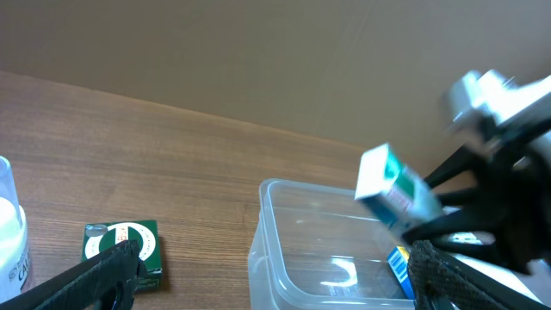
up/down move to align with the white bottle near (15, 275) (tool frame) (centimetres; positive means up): -5.5
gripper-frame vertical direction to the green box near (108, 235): down
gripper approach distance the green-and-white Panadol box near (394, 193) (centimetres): 10.0
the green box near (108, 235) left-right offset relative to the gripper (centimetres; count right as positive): -15.4
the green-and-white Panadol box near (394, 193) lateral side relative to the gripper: right
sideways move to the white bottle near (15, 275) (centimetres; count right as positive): -14.4
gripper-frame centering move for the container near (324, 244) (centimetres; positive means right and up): (+6.0, -18.1)
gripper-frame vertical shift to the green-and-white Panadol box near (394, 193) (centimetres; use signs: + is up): -4.2
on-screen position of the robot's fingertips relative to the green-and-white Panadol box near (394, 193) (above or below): below
